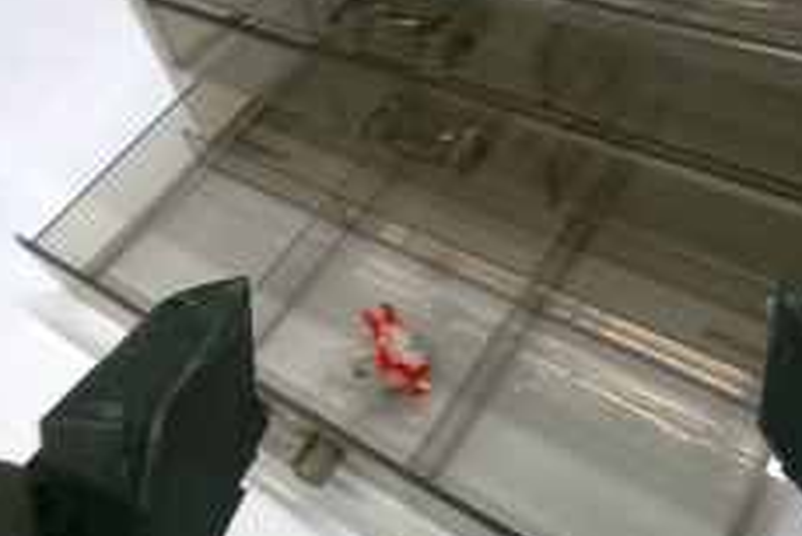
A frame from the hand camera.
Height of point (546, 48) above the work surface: 87 millimetres
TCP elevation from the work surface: 97 millimetres
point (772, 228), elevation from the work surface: 58 millimetres
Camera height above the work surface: 192 millimetres
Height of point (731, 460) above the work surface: 0 millimetres
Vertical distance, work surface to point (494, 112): 65 millimetres
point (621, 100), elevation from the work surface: 79 millimetres
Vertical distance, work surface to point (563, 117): 70 millimetres
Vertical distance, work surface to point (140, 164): 21 millimetres
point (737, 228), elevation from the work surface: 54 millimetres
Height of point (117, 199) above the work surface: 17 millimetres
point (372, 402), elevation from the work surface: 0 millimetres
